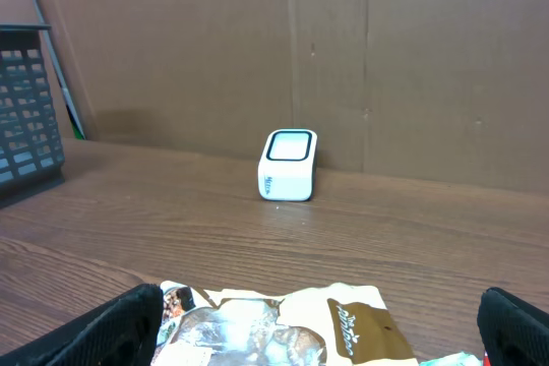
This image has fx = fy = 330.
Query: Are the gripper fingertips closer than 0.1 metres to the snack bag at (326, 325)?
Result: No.
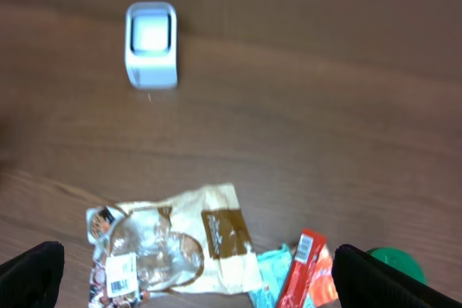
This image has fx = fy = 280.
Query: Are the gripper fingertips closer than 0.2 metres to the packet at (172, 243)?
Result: No.
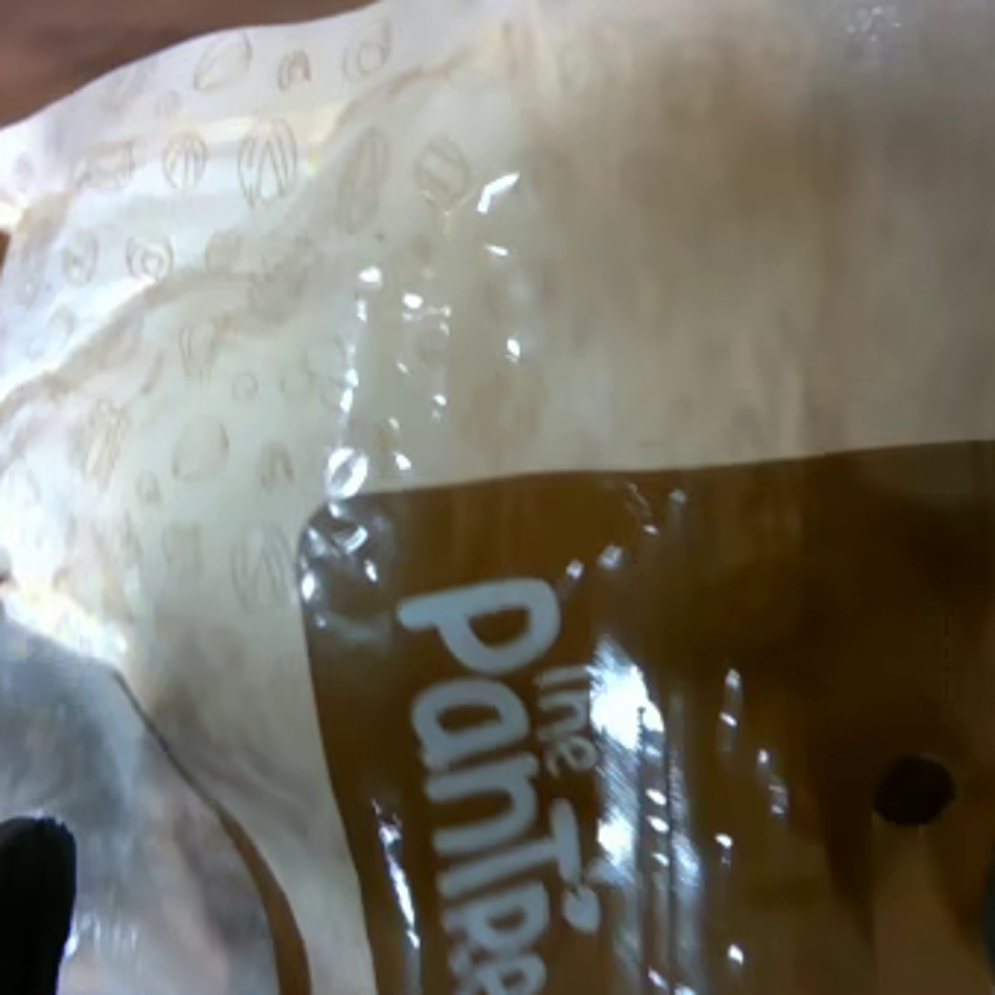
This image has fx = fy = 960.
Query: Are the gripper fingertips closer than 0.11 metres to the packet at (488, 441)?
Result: Yes.
